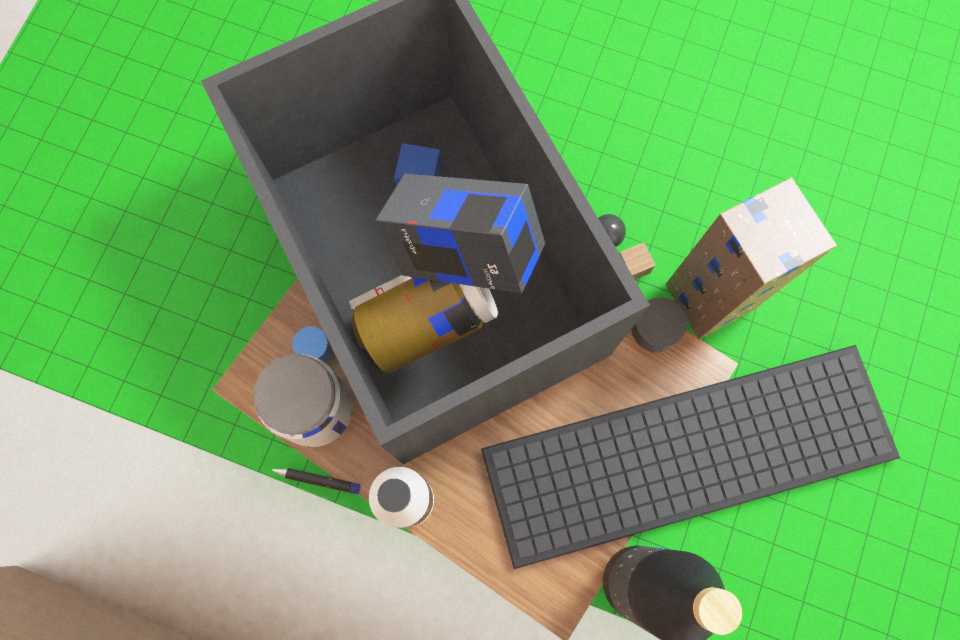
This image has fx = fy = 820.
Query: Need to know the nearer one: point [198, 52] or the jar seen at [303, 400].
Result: the jar seen at [303, 400]
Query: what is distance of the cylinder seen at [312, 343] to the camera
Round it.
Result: 90 cm
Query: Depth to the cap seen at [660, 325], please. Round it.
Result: 91 cm
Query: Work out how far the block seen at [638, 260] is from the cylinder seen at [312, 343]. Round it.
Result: 37 cm
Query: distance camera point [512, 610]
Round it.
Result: 149 cm
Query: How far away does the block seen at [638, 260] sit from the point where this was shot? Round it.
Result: 92 cm
